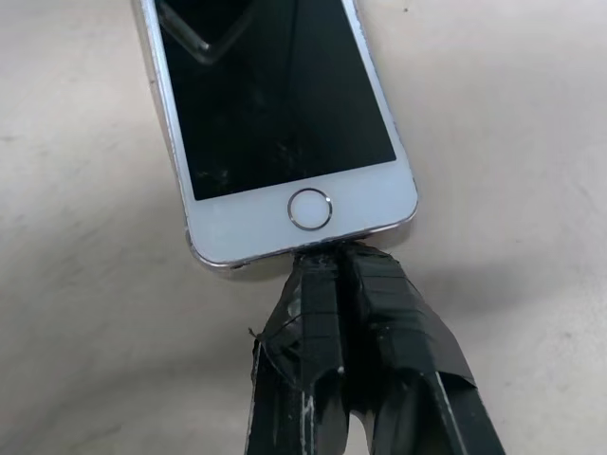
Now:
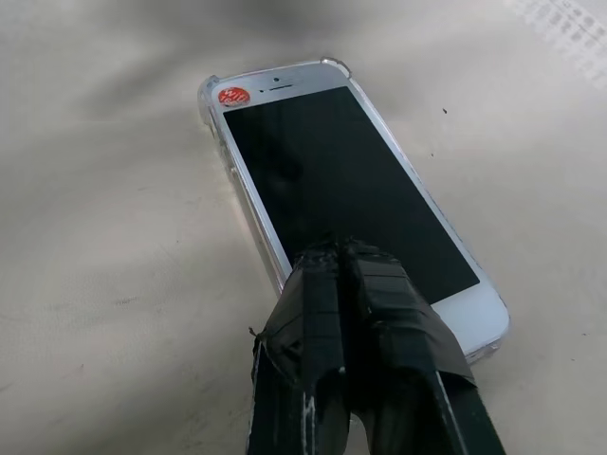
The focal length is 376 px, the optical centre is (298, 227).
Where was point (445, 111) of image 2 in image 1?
[407, 4]
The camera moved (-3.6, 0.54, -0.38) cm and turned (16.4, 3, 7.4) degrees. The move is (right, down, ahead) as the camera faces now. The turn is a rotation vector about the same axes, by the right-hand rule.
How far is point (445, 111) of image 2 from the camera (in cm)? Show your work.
In image 1: (407, 4)
Lens distortion: small
With the camera's turn undone = (407, 4) rotated by (-16.4, -3, -7.4) degrees = (355, 124)
Disparity in x = 355 - 445 = -90 px
Pixels from centre = 355 - 298 = 57 px
Depth = (focal length · move right - pixels from centre · move ahead) / disparity = (376 · (-3.6) - 57 · (-0.38)) / (-90) = (-1353.6 - (-21.66)) / (-90) = -1331.94 / (-90) = 14.8 cm
